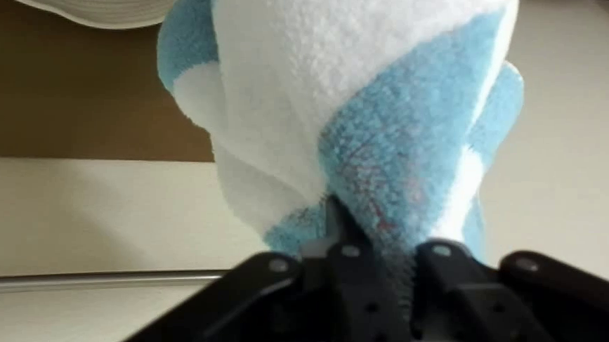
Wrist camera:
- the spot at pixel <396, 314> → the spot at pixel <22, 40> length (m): 0.75
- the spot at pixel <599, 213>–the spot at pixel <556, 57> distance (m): 0.54
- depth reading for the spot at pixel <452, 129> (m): 0.14
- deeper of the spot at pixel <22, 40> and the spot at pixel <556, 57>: spot at pixel <556, 57>
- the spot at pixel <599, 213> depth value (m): 0.97
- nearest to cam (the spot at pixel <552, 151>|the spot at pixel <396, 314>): spot at pixel <396, 314>
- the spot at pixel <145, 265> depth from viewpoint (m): 0.69
